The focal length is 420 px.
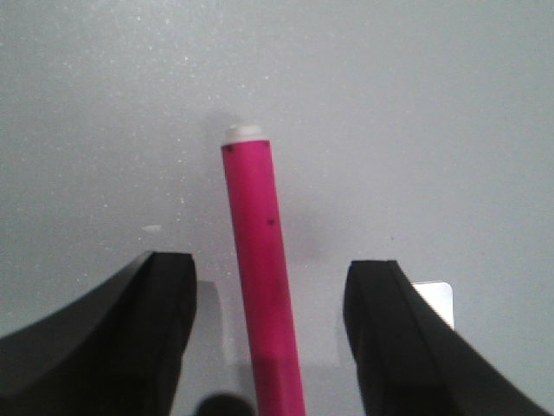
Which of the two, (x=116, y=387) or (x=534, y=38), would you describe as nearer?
(x=116, y=387)

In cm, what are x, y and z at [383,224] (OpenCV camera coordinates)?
(3.8, 1.3, 15.1)

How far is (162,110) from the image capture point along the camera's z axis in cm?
14.2

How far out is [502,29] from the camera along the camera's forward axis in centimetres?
15.3

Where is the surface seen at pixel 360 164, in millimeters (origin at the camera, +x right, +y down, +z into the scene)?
(29, -9, 150)

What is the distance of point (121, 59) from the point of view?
0.141 metres

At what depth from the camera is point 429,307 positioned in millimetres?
92

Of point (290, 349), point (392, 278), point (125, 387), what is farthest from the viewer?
point (290, 349)

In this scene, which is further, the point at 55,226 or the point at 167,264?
the point at 55,226

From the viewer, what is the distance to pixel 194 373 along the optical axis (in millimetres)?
146

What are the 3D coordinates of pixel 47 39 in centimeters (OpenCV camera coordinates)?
(-7.4, -4.8, 13.8)

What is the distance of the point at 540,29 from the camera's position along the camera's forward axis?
0.509ft

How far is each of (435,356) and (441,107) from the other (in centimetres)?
10.1

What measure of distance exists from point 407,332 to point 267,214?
0.059 metres

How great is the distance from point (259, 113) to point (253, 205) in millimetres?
34

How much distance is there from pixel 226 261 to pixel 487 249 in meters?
0.094

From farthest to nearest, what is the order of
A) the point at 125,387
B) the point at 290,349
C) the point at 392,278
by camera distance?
1. the point at 290,349
2. the point at 392,278
3. the point at 125,387

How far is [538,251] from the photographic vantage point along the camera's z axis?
0.157 m

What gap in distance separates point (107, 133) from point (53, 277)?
0.050 meters

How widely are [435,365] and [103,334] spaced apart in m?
0.059

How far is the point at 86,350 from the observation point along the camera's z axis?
72 mm

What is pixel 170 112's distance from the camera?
0.467ft

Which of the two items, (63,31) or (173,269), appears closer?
(173,269)
